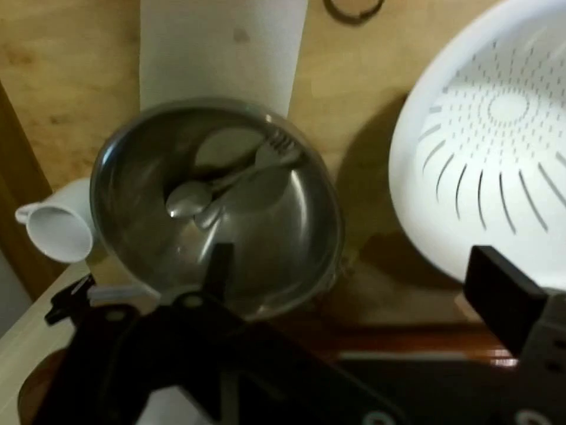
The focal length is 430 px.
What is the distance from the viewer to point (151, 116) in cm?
38.3

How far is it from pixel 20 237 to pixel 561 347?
7.514 ft

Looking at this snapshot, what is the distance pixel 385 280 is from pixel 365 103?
0.792 ft

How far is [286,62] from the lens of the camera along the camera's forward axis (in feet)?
1.540

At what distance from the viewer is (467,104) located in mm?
459

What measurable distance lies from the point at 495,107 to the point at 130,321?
0.461 meters

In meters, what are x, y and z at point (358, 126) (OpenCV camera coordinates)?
(0.086, -0.098, 0.499)

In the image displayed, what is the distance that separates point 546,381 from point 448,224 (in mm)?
364

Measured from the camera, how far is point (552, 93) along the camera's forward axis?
1.461 feet

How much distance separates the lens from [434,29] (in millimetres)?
440

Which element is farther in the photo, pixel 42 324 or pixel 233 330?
pixel 42 324

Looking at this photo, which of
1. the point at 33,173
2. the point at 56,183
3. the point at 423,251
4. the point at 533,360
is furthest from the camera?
the point at 33,173

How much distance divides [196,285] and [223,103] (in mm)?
242

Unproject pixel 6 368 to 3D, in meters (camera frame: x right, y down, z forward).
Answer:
(-0.518, 0.292, 0.791)

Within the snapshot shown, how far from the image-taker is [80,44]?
490 mm

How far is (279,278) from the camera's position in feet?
1.637

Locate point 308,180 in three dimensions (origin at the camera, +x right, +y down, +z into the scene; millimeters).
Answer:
(27, -35, 479)

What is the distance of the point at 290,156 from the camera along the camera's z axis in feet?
1.553

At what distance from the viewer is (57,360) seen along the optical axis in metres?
0.562

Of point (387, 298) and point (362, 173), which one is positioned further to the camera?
point (387, 298)

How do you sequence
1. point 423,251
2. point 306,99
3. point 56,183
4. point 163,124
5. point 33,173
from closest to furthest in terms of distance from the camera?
point 423,251, point 163,124, point 306,99, point 56,183, point 33,173

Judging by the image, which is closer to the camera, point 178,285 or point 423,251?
point 423,251

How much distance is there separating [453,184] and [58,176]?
50.6 centimetres
